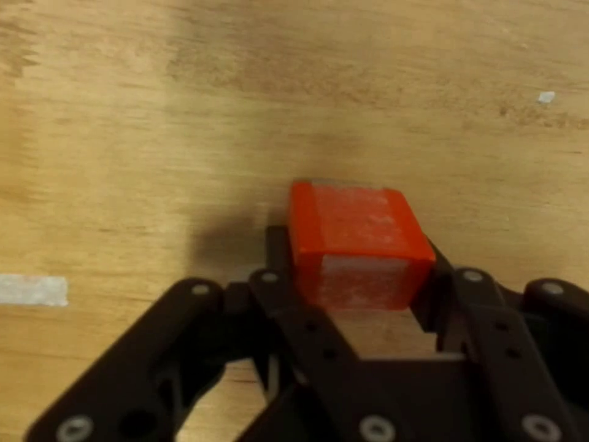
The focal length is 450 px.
depth of the spot at 534,388
(in m) Number only.
0.079
depth of the spot at 285,331
(in m) Number only.
0.094
depth of the spot at 391,386
(in m) Number only.
0.088
